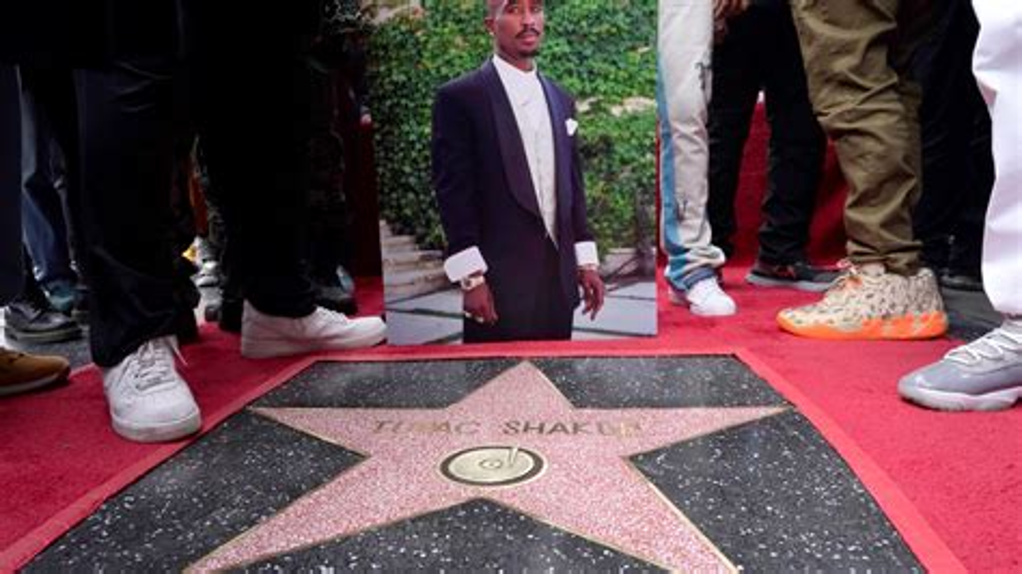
Before I go further, how long is the orange sneaker at (872,307)?
A) 0.3 m
B) 0.7 m
Answer:
A
Give the depth of the orange sneaker at (872,307) relative to the camera.
A) 0.5 m
B) 4.5 m
C) 1.0 m
D) 2.1 m
Answer:
D
